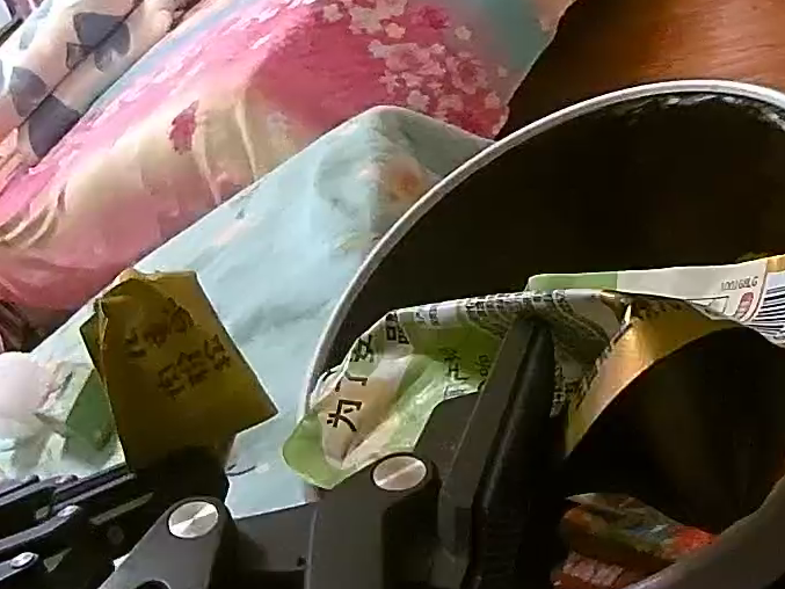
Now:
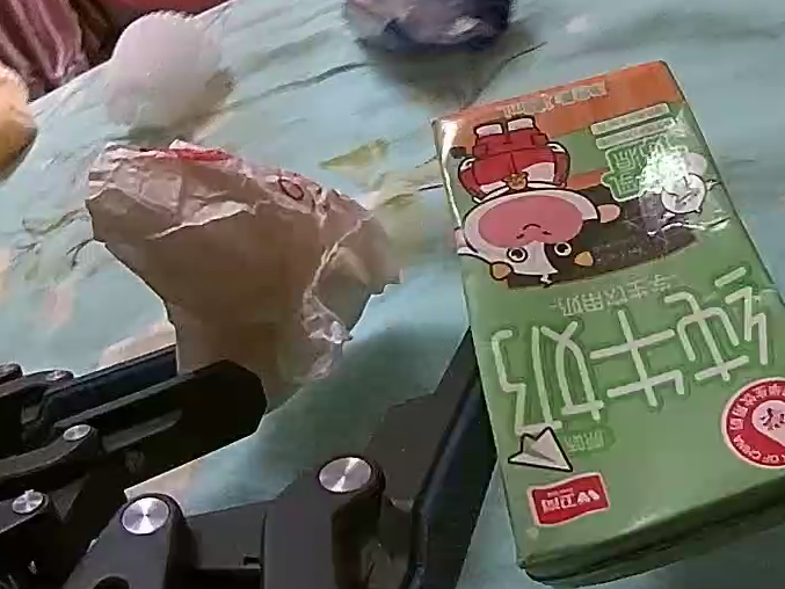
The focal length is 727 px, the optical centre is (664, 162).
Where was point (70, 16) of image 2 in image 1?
out of view
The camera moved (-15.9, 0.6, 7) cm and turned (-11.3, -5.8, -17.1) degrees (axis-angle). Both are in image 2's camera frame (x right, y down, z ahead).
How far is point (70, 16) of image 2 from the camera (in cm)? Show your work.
Same point in image 1: out of view, so can't triangulate
Depth by eye: about 162.4 cm
